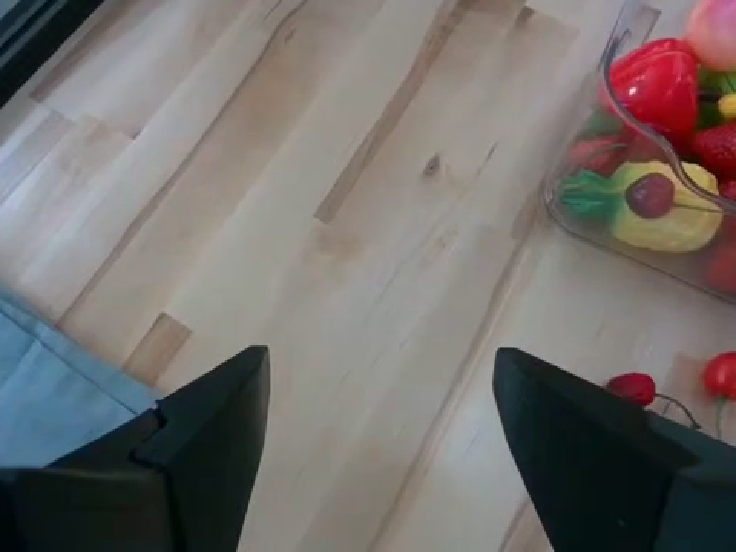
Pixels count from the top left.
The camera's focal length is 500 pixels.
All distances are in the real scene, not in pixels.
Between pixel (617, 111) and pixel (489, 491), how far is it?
Around 209 mm.
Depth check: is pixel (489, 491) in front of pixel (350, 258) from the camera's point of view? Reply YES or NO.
YES.
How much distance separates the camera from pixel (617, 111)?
Around 268 mm.
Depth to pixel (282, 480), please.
Around 255 mm.
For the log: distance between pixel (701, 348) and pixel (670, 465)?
Around 270 mm.
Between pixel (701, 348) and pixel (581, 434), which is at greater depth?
Pixel (701, 348).
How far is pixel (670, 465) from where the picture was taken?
Around 61 mm.
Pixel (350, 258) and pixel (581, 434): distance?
Around 228 mm.
